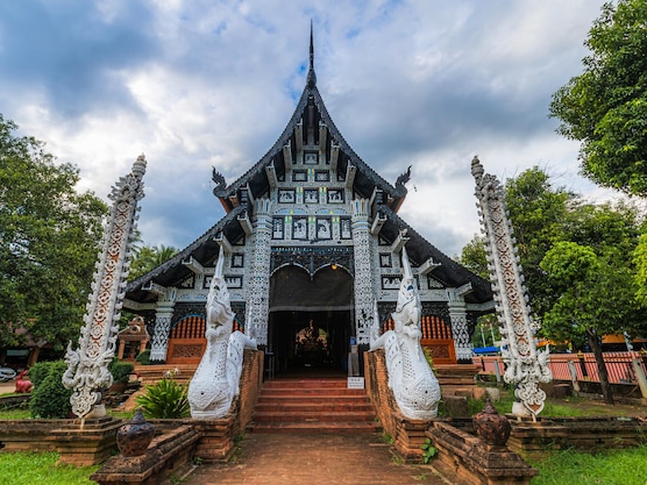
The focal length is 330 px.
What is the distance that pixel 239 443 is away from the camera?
16.3ft

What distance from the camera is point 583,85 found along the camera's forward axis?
878 centimetres

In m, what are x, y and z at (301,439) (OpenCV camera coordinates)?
(-0.36, 3.18, 5.33)

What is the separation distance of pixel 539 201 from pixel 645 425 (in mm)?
9725

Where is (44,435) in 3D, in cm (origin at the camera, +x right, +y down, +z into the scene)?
(-358, 248, 409)

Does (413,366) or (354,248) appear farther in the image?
(354,248)

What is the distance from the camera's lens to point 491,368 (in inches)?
774

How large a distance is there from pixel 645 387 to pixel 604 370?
92 cm

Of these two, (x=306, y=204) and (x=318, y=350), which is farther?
(x=318, y=350)

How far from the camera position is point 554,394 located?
10298mm

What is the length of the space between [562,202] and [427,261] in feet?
23.2

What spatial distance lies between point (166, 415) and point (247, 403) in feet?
4.80

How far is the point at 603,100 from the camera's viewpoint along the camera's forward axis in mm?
8617

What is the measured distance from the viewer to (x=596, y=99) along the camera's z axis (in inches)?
343

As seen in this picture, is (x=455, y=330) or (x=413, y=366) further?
(x=455, y=330)

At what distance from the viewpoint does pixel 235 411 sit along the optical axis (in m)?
4.91

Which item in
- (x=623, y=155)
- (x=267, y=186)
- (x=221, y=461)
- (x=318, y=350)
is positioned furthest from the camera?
(x=318, y=350)

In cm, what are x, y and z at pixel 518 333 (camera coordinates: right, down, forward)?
(254, 118, 441)

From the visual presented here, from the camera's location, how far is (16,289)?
37.1ft

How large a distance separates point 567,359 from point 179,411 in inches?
528

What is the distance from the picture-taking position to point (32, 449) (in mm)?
4058

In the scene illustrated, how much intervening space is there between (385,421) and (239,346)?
2.74m

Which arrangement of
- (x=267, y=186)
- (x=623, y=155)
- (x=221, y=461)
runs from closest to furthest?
(x=221, y=461) → (x=623, y=155) → (x=267, y=186)
